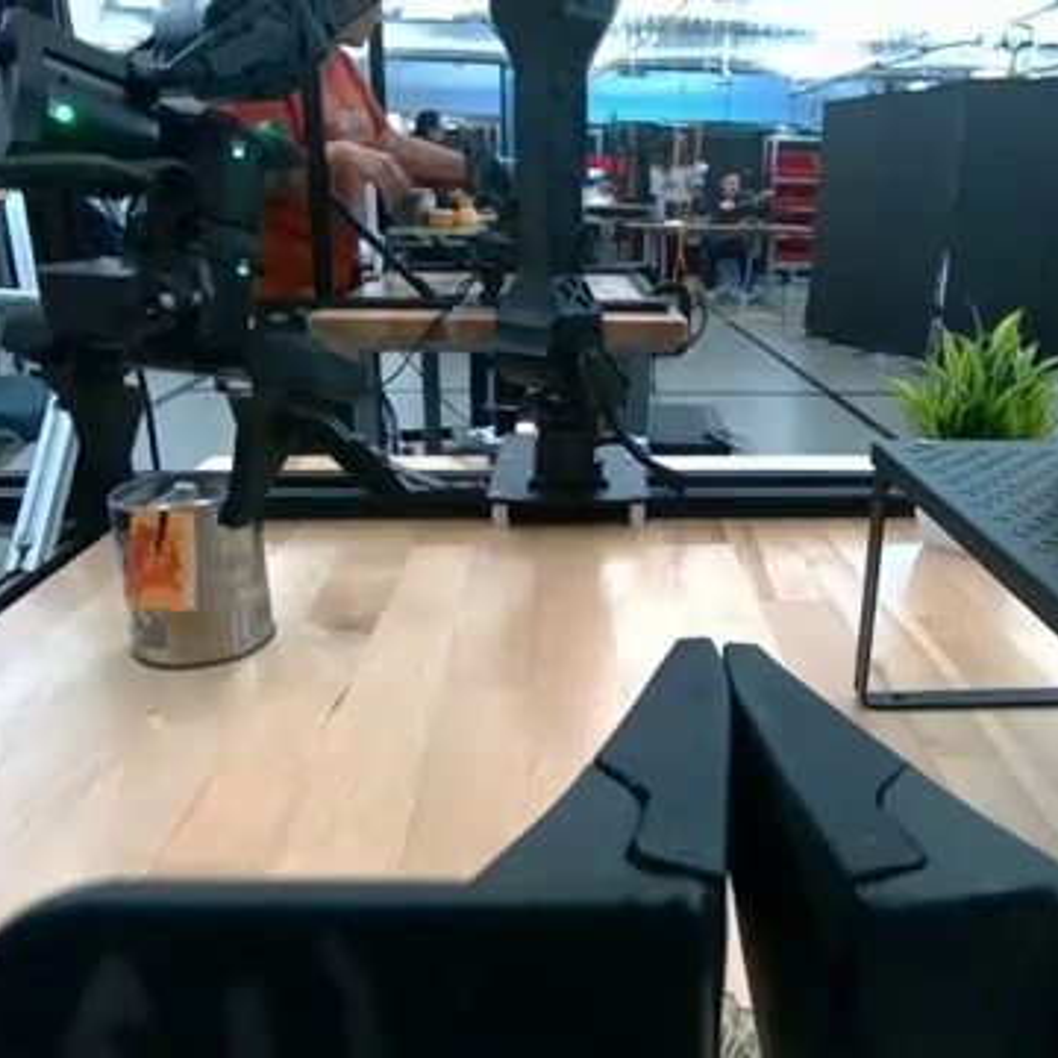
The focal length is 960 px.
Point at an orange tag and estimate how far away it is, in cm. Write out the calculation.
Position in the image: (160, 542)
Endpoints: (160, 509), (160, 609)
Apparent size = 609 - 509 = 100 px
Actual size ~ 5.5 cm
Distance = focal length * actual size / apparent size = 960 * 5.5 / 100 = 52.8 cm
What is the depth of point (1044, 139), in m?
4.079
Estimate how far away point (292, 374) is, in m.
0.502
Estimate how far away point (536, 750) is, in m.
0.447
